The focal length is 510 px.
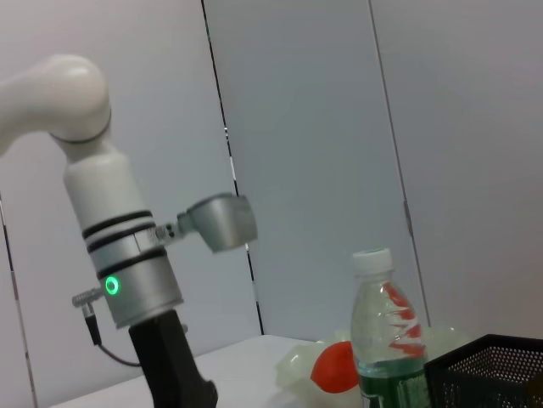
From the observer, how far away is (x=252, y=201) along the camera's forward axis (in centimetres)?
96.7

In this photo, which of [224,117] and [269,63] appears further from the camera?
[224,117]

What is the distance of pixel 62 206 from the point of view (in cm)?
84.1

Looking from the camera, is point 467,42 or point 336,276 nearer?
point 467,42

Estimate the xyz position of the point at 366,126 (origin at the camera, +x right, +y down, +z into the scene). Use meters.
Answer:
(0.124, -0.110, 0.716)

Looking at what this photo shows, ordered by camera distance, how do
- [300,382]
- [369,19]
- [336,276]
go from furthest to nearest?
[336,276] > [369,19] > [300,382]

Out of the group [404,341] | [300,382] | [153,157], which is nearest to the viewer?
[404,341]

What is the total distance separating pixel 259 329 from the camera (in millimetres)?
993

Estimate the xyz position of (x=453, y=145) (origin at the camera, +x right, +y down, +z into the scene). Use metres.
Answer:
(0.208, -0.070, 0.609)

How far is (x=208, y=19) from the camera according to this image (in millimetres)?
1002

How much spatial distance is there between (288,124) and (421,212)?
11.45 inches

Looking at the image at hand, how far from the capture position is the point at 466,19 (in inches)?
22.70

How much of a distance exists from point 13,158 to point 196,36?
0.404m

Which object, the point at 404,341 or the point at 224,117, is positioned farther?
the point at 224,117

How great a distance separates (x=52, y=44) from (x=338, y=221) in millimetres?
556

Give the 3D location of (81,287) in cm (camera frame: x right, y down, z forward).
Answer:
(-31.9, 13.4, 84.3)

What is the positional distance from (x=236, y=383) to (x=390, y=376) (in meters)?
0.374

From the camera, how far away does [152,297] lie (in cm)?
40.1

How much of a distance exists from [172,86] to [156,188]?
0.642 ft

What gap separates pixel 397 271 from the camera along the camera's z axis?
0.706m

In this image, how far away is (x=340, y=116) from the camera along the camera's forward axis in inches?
29.63

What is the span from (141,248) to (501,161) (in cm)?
39.5

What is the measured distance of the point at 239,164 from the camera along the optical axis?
0.985m
